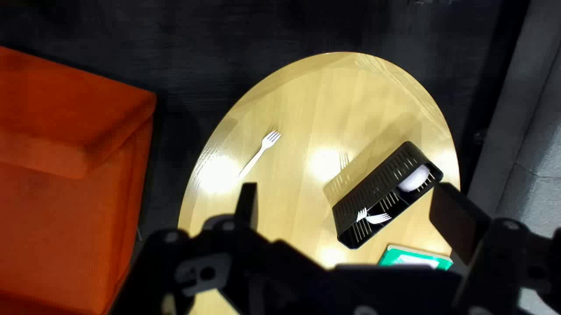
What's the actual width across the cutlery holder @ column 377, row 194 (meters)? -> 0.112 m wide.
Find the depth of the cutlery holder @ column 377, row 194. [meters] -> It's 0.690 m away.
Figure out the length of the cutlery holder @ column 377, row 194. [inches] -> 10.4 in, roughly.
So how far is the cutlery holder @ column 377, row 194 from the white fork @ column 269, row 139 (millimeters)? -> Looks like 262 mm.
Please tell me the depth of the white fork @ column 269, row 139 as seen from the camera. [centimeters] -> Estimated at 71.8 cm.
